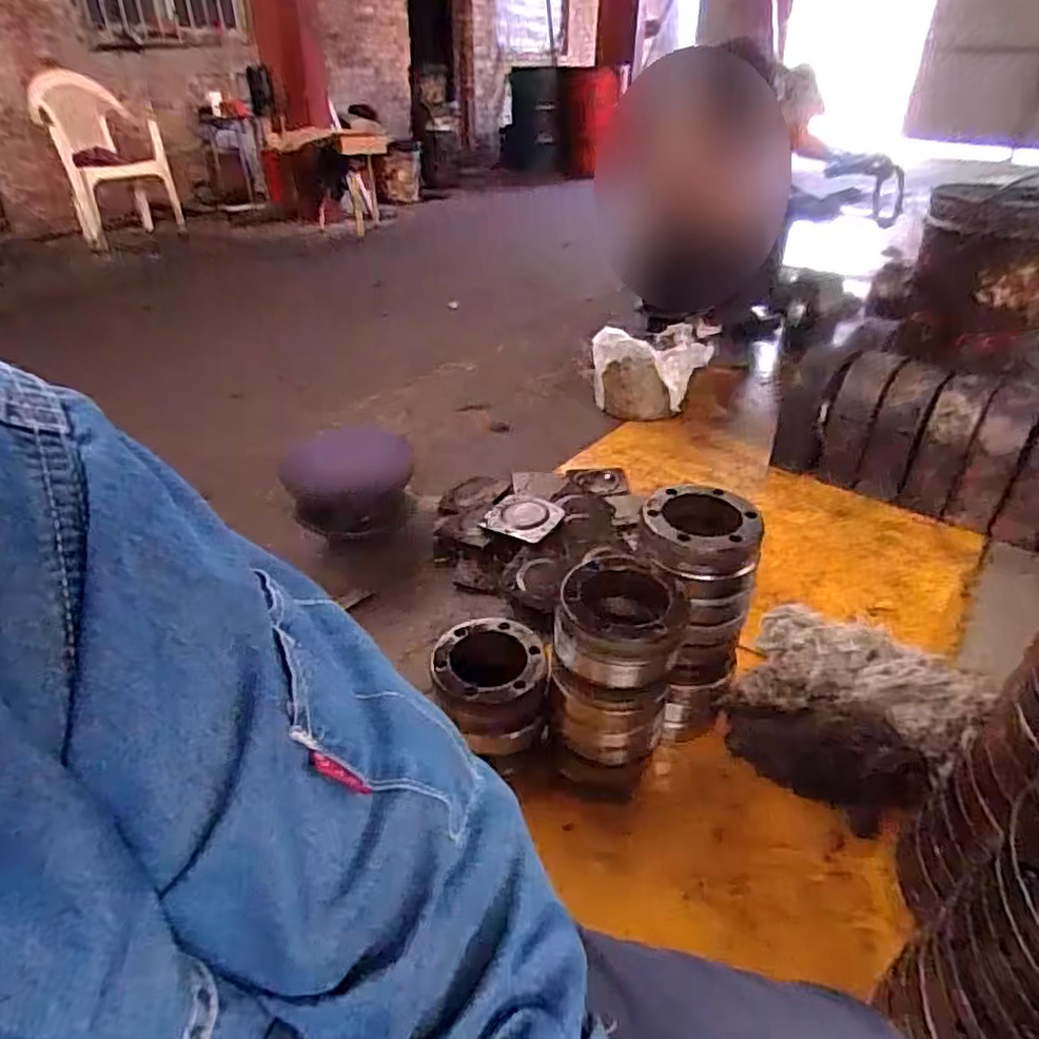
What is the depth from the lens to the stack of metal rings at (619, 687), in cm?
91.7
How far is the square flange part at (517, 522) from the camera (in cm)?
142.2
